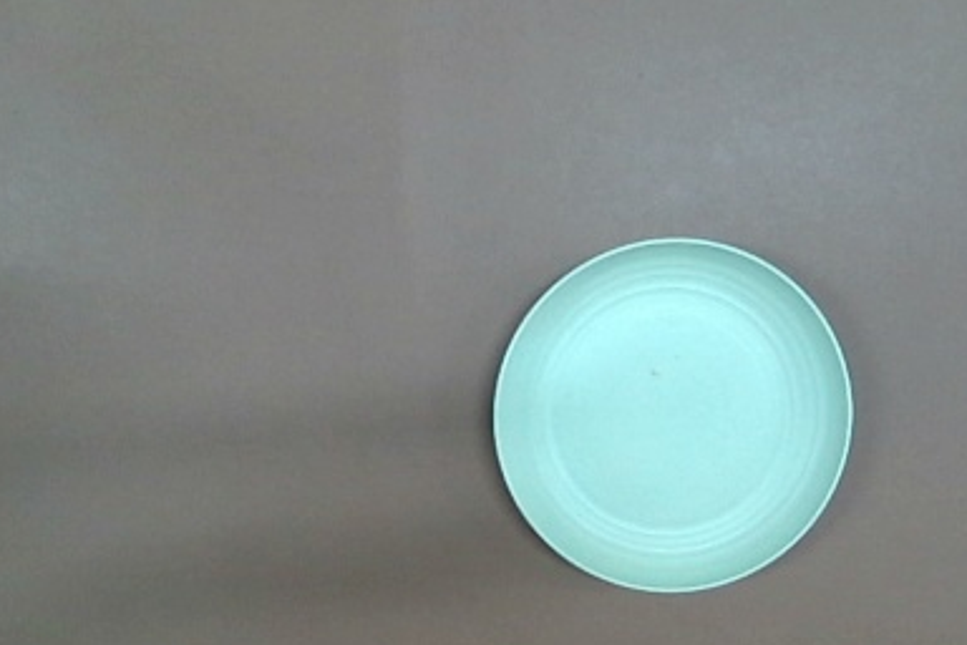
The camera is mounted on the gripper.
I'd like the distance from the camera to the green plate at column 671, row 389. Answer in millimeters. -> Around 623 mm.
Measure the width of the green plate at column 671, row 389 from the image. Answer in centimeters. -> Around 22.2 cm.
